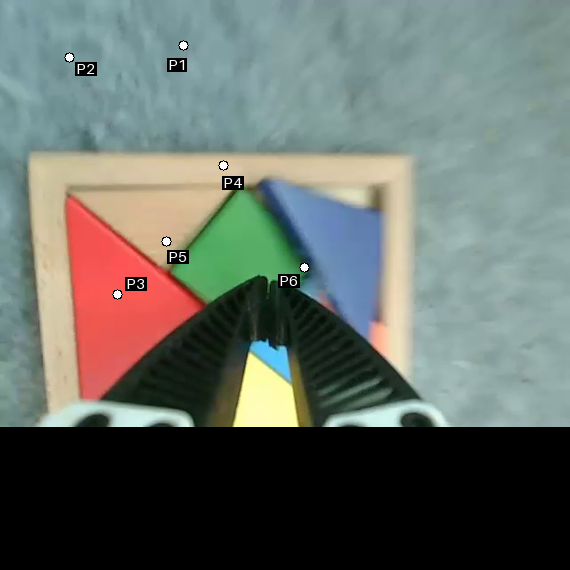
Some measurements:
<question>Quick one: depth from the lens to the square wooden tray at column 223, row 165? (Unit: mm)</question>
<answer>Looks like 137 mm.</answer>
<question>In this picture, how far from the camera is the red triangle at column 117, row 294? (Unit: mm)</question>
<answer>It's 128 mm away.</answer>
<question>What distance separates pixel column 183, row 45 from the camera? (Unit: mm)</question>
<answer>135 mm or so.</answer>
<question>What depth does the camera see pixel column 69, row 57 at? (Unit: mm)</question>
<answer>Around 126 mm.</answer>
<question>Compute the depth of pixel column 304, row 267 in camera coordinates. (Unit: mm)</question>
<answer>145 mm.</answer>
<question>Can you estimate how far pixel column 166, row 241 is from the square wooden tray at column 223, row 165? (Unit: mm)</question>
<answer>approx 32 mm</answer>
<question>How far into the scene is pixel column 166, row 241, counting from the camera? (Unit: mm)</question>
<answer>That's 136 mm.</answer>
